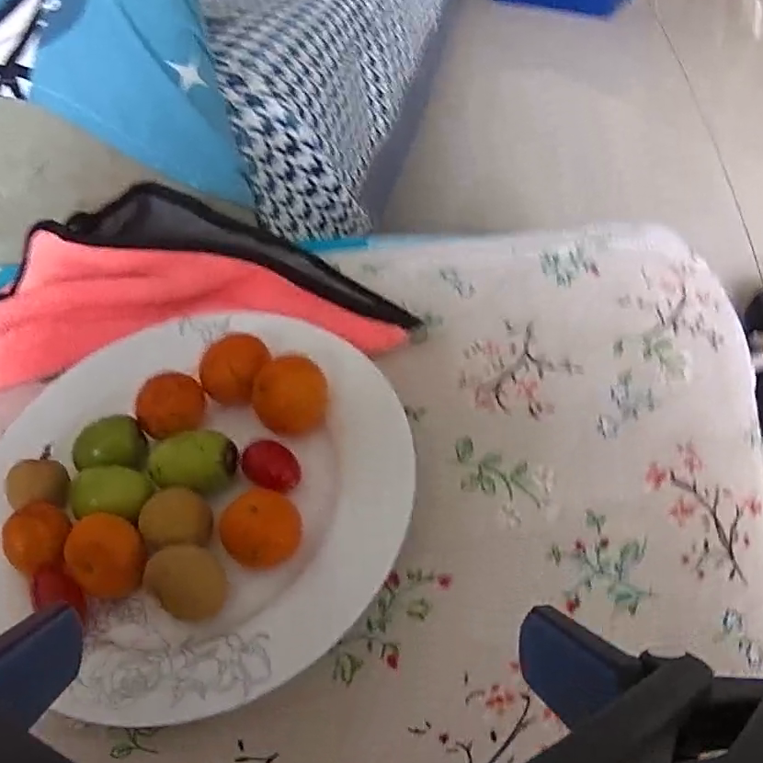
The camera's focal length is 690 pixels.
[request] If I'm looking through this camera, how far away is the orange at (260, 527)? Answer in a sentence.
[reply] The depth of the orange at (260, 527) is 24.5cm.
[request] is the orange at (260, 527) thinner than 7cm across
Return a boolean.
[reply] True
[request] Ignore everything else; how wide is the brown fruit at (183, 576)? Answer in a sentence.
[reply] The span of the brown fruit at (183, 576) from edge to edge is 3.0cm.
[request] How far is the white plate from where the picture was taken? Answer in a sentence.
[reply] Seen from the camera, the white plate lies at a depth of 23.5cm.
